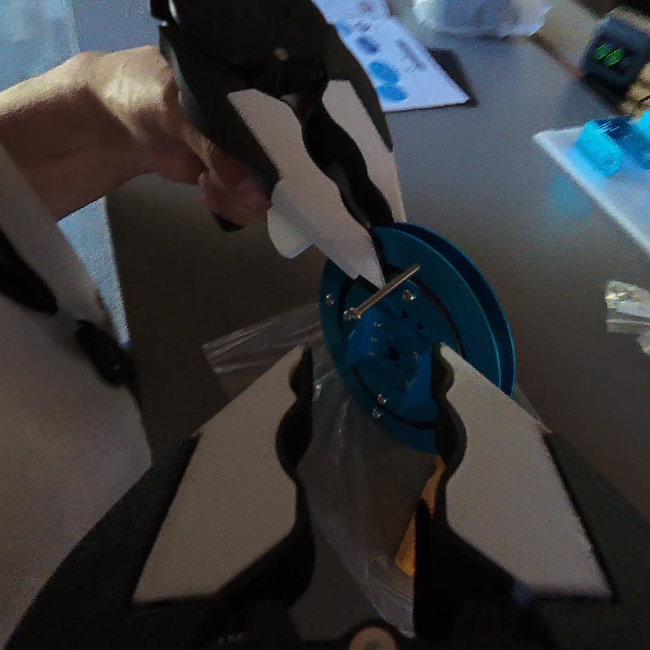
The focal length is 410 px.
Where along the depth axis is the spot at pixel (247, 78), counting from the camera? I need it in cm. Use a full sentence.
The camera depth at the spot at pixel (247, 78) is 20.7 cm.

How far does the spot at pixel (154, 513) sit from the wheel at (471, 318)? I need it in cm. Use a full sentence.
The real-world distance between the wheel at (471, 318) and the spot at pixel (154, 513) is approximately 13.3 cm.

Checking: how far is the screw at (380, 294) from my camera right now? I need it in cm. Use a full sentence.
Measured from the camera, the screw at (380, 294) is 18.0 cm away.

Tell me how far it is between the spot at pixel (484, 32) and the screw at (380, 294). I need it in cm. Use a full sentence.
As the crow flies, the spot at pixel (484, 32) to the screw at (380, 294) is 60.5 cm.

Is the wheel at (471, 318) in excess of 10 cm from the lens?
Yes

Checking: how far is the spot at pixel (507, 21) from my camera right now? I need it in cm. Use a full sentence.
In this image, the depth of the spot at pixel (507, 21) is roughly 60.3 cm.

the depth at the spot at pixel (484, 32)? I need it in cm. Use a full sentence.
Relative to the camera, the spot at pixel (484, 32) sits at a depth of 61.0 cm.

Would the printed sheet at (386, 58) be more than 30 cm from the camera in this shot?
Yes

